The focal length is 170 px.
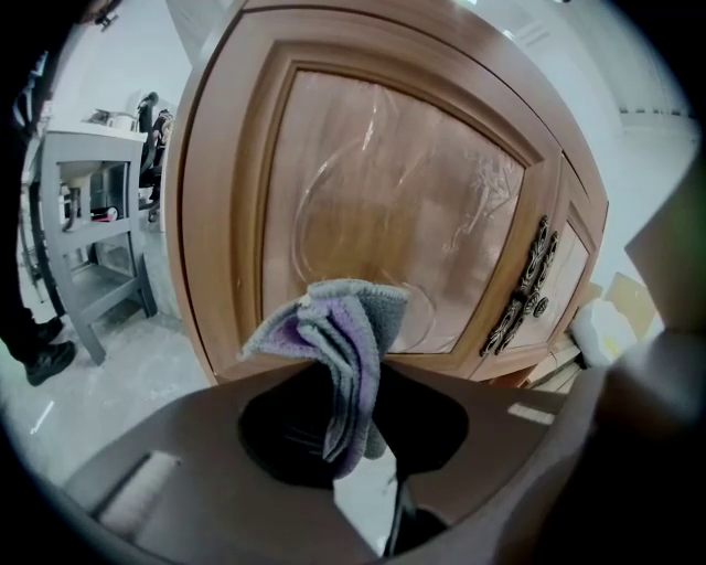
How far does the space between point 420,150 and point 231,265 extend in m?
0.126

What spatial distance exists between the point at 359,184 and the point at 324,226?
0.096 ft

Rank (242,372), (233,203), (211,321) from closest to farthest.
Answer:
(233,203) < (211,321) < (242,372)

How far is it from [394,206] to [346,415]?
0.397 ft

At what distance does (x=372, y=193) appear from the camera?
0.084 m

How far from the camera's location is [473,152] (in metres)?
0.076

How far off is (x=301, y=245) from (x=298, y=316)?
40 mm

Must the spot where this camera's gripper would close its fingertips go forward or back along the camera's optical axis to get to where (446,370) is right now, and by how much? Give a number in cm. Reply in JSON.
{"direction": "forward", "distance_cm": 3.8}

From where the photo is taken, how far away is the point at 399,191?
0.279ft

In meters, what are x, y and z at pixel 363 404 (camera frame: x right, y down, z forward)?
(0.006, 0.067, 0.077)

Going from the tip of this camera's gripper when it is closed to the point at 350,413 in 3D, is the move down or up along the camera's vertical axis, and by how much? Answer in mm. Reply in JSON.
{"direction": "down", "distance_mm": 21}

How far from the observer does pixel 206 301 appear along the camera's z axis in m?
0.089

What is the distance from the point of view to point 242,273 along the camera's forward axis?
0.287 ft

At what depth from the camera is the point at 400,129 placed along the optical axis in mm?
70

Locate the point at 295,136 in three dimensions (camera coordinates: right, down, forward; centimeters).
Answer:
(-2.9, -7.3, 6.7)

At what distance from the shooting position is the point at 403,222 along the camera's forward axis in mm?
92

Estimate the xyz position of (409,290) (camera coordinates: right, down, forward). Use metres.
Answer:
(0.039, 0.008, 0.111)

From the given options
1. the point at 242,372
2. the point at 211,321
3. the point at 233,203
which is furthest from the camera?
the point at 242,372

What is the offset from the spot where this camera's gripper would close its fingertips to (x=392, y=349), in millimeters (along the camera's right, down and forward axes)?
(25, 6, 21)

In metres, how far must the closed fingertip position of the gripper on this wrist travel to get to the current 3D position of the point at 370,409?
0.038

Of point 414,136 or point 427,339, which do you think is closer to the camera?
point 414,136

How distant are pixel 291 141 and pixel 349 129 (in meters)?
0.030

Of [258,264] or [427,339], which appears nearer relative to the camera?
[258,264]

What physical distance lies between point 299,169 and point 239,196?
3.4 cm

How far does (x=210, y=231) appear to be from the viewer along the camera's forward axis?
7.3 centimetres

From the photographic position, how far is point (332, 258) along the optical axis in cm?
9.7

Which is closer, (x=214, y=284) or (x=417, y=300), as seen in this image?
(x=214, y=284)
